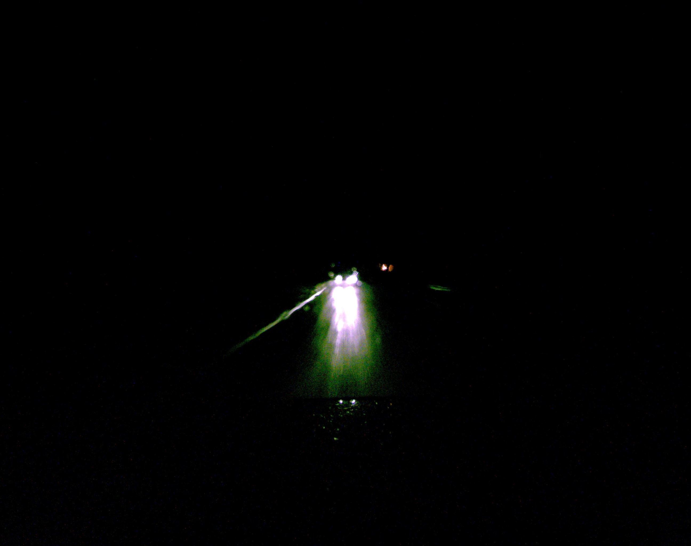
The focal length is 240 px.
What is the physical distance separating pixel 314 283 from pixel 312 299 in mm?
14403

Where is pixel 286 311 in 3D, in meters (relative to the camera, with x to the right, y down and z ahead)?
(-2.51, 1.48, 10.07)

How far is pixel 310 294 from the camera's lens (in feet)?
54.8

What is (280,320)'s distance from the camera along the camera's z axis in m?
8.62

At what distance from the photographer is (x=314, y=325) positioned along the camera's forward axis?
793 centimetres

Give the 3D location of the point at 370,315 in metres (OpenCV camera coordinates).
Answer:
(0.92, 1.57, 9.53)

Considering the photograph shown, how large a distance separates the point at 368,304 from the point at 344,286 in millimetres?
15381

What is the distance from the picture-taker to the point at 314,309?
1165cm

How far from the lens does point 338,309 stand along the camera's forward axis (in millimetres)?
11233

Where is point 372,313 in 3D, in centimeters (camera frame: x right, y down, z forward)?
(104, 154, 998)

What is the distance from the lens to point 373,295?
17339mm

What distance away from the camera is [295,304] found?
1204 cm

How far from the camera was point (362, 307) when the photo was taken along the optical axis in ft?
38.2

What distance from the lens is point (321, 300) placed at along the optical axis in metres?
14.8
